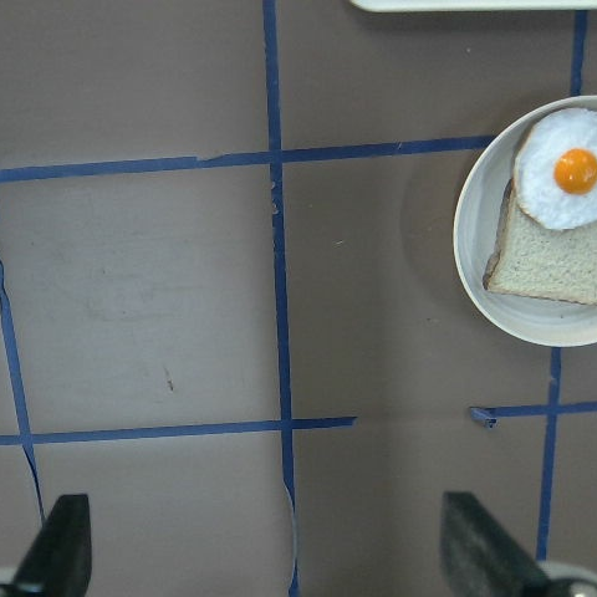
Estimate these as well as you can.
Relative to the gripper, how far over to the left or right is the plate @ (534, 320), in metres?
=> Just about 0.252 m right.
Give me the in-plane correction for aiming the gripper at the bread @ (537, 261). Give it in metres.
=> Just 0.246 m right and 0.054 m up.
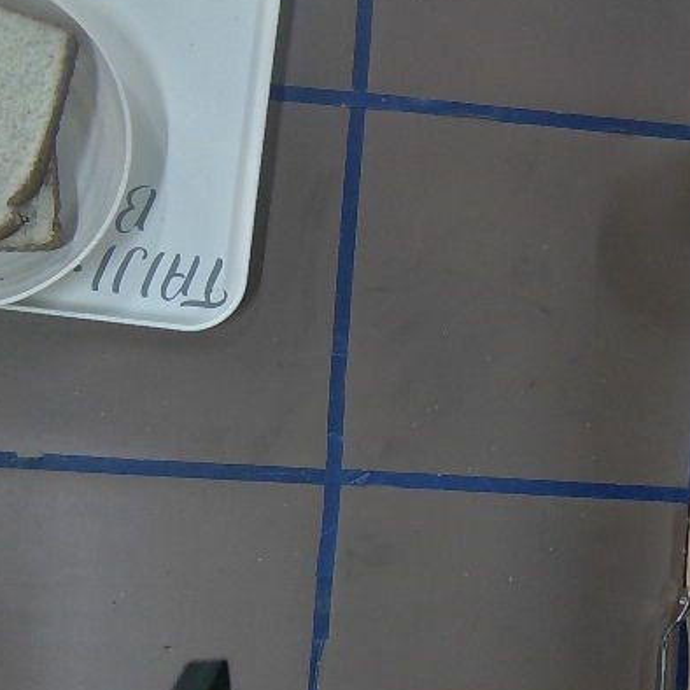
Relative to the gripper, how far over to the left or right is the plate @ (97, 130), in metres?
=> Just about 0.205 m left.
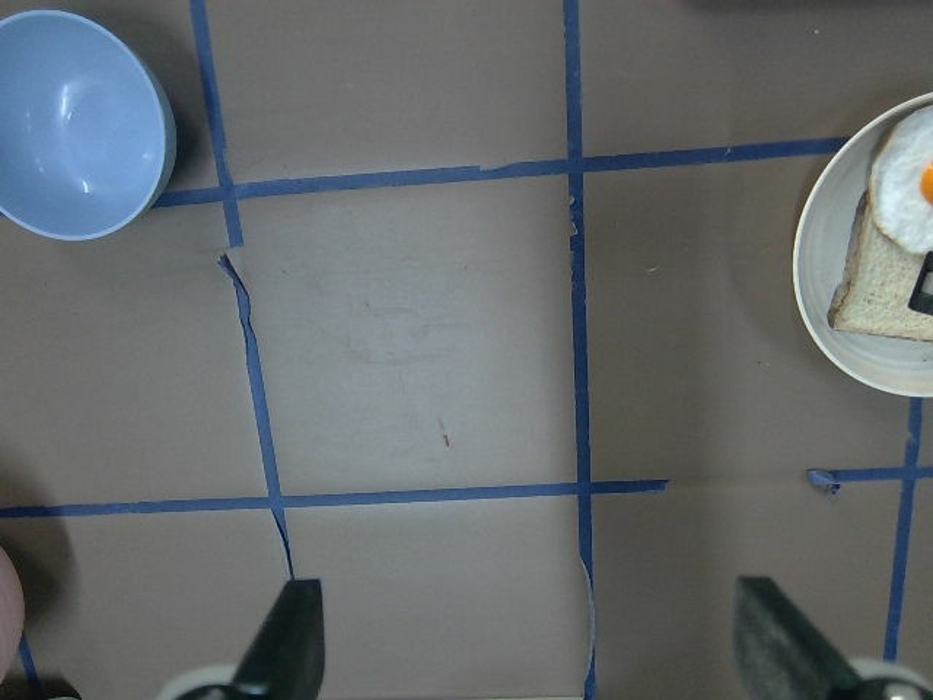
Relative to the gripper, how far over to the left or right is the plate @ (892, 365), in metres?
=> Just about 0.275 m right.
